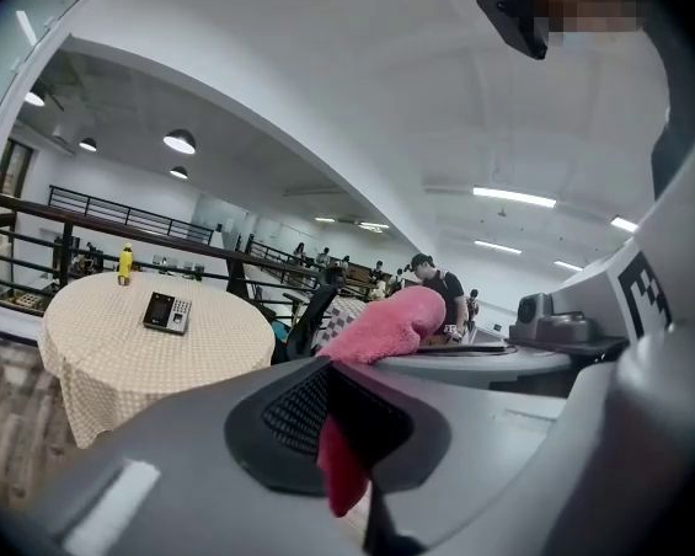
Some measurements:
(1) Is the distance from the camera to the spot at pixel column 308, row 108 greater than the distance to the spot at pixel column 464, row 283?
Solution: no
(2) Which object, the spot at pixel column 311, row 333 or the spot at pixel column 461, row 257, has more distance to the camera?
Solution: The spot at pixel column 461, row 257, by depth.
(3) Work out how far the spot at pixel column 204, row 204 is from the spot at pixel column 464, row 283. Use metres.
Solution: About 10.49 metres apart.
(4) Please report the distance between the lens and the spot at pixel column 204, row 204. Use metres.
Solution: Roughly 5.98 metres.
